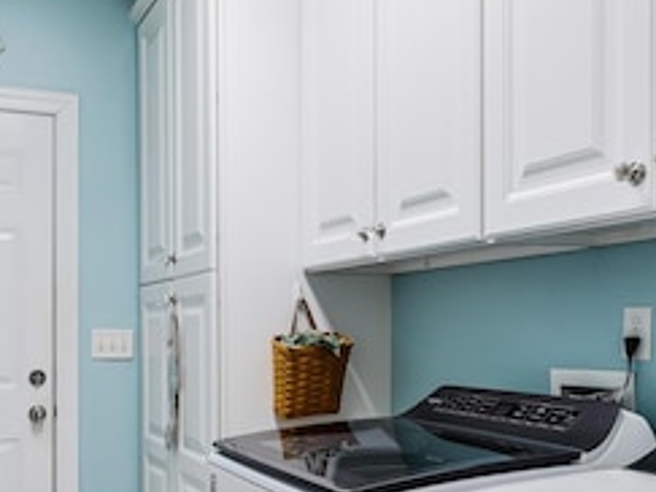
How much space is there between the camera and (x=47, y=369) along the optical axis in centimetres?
289

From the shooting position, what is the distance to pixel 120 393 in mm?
2998

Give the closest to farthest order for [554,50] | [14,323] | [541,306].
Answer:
1. [554,50]
2. [541,306]
3. [14,323]

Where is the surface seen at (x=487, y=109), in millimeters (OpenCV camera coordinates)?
(308, -260, 1660)

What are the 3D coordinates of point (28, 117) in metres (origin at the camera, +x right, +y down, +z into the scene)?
(-1.16, -0.48, 2.99)

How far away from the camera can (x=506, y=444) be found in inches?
61.6

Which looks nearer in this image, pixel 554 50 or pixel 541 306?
pixel 554 50

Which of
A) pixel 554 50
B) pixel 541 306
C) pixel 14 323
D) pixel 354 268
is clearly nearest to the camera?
pixel 554 50

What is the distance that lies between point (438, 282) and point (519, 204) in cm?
76

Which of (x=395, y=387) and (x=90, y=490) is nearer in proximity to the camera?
(x=395, y=387)

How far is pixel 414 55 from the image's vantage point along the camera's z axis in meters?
1.88

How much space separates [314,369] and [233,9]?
1.07 meters

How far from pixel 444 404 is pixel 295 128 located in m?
0.96

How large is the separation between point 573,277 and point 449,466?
69 cm

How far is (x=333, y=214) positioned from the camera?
86.3 inches

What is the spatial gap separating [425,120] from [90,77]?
5.79 feet

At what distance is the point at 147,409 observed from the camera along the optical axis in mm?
2931

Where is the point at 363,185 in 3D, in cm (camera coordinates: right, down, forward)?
(8, -14, 206)

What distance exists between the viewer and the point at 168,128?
2.79m

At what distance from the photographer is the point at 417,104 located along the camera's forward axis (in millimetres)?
1864

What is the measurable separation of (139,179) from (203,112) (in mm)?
833

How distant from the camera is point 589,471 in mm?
1376

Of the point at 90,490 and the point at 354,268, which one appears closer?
the point at 354,268
